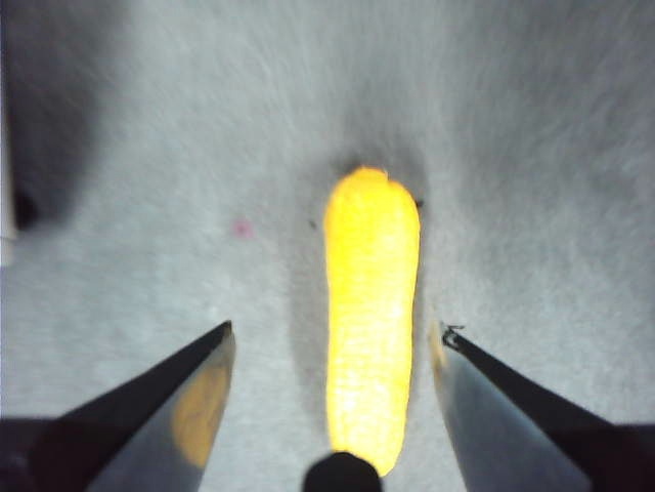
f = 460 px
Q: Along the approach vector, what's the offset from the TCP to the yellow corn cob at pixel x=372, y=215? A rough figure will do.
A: 0.07 meters
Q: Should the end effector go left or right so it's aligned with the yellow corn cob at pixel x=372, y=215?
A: right
